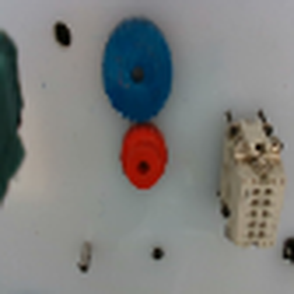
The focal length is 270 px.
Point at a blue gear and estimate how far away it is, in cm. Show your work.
Pixel: (138, 68)
Edge pixels: (136, 19), (136, 120)
Size in the image = 120 - 19 = 101 px
Actual size: about 11.8 cm
Distance = focal length * actual size / size in the image = 270 * 11.8 / 101 = 31.5 cm
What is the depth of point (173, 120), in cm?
33.0
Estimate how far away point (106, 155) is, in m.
0.356
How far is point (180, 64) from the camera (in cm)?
30.7
